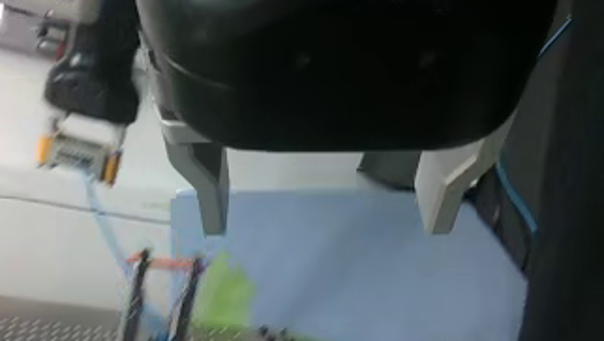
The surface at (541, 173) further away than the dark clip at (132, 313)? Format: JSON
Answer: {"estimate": true}
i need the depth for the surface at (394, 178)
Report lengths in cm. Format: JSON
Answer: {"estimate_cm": 130.6}
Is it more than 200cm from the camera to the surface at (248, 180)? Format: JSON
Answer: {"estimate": false}
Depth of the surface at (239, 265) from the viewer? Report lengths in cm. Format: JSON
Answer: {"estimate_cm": 100.2}
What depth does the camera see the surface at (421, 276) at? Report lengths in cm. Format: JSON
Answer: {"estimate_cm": 103.9}
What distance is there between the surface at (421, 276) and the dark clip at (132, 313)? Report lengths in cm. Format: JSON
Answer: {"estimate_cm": 84.6}
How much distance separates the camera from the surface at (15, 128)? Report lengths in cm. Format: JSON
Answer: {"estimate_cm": 123.3}
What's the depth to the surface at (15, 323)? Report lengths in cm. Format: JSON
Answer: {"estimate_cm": 54.7}
